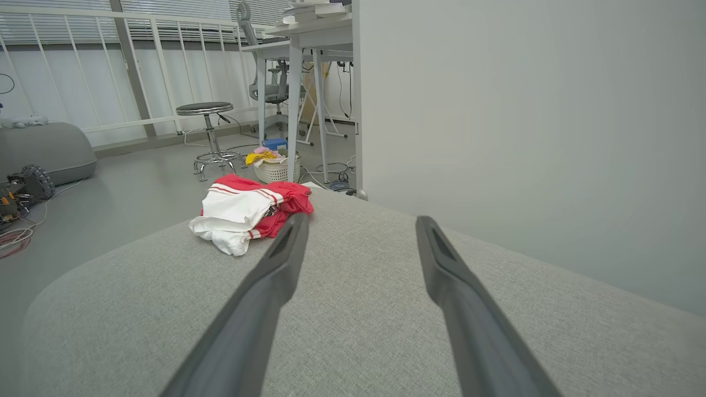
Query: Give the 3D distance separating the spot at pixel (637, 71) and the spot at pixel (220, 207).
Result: 0.667 metres
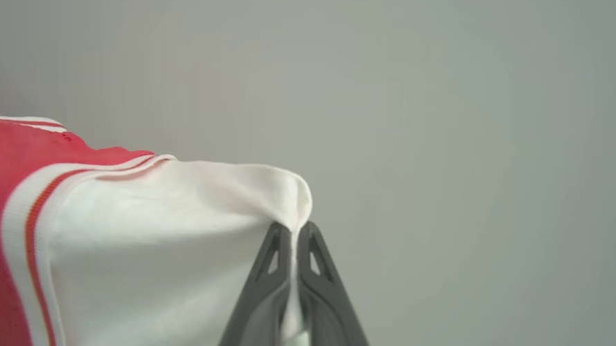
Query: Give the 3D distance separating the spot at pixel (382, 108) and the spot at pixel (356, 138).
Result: 0.034 metres
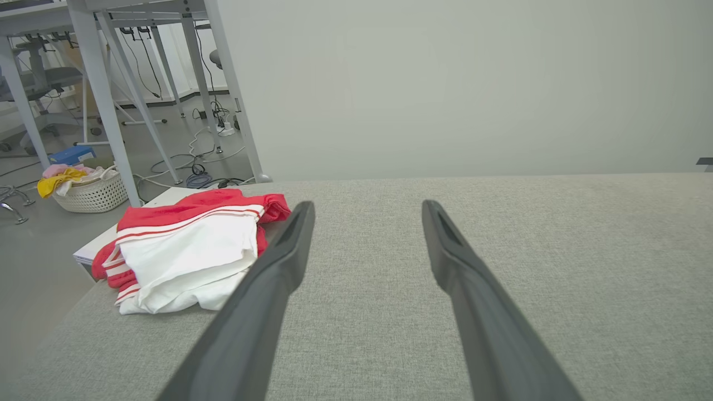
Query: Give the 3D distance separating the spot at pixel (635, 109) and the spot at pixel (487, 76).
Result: 0.354 metres
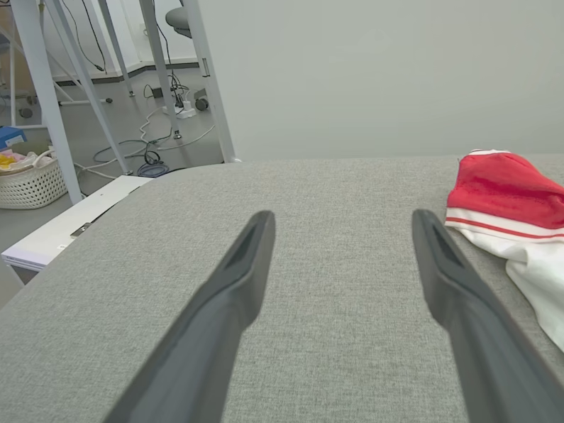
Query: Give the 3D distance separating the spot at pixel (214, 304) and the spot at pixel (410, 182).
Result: 0.340 metres
